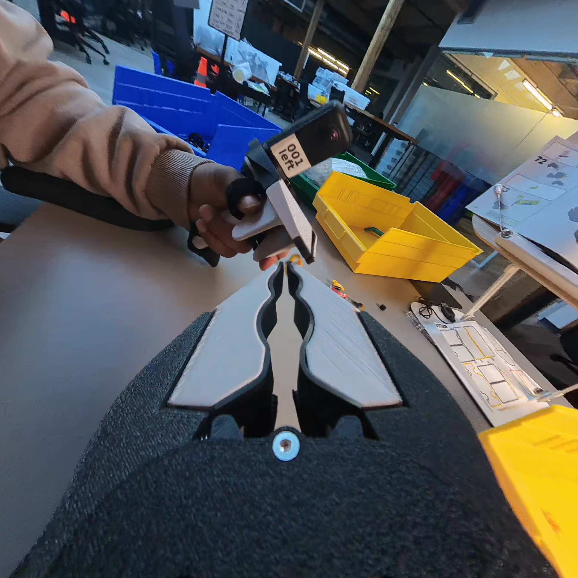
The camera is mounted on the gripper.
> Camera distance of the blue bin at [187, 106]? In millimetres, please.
Maybe 560 millimetres.
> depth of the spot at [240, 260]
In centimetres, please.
33.4 centimetres from the camera.
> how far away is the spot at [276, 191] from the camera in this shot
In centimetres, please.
It's about 17.9 centimetres away.
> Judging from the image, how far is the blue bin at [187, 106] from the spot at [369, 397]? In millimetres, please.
Best guess: 717 millimetres.
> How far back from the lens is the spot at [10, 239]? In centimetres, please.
Approximately 22.0 centimetres.
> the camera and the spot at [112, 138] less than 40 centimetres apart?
yes
